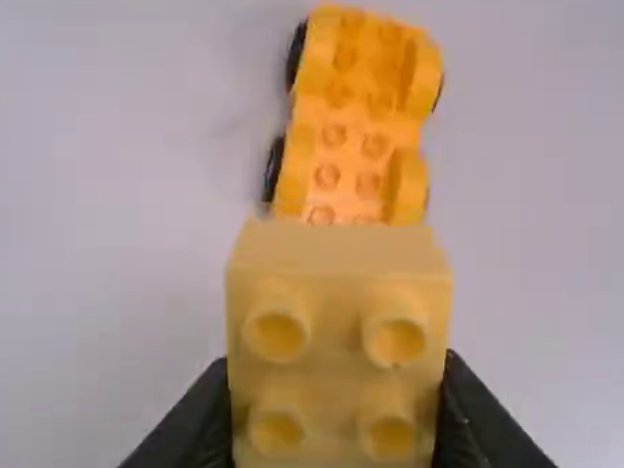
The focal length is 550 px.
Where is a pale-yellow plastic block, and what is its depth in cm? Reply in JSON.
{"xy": [340, 307], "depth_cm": 7.6}
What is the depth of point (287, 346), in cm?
7.6
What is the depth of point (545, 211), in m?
0.247
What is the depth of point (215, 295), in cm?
20.8
